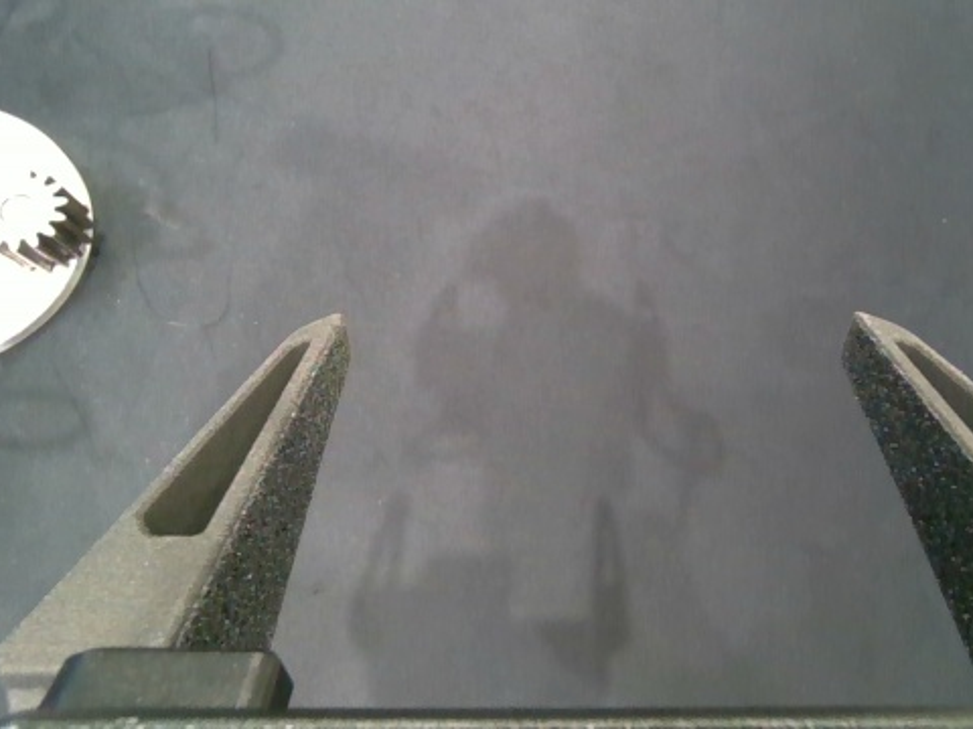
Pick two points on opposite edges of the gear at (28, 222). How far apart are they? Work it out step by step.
Real span ≈ 3.9 cm
Endpoints: (2, 253), (61, 186)
Apparent span = √((61 − 2)² + (253 − 186)²) = 89 px
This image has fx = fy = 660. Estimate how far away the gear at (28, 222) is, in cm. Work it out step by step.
Distance from the camera = focal length × real span / apparent span = 660 × 3.9 / 89 = 28.9 cm
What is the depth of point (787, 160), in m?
0.400
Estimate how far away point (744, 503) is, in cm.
34.5
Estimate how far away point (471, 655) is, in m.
0.309
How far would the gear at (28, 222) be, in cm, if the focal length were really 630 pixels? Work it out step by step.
Distance from the camera = focal length × real span / apparent span = 630 × 3.9 / 89 = 27.6 cm
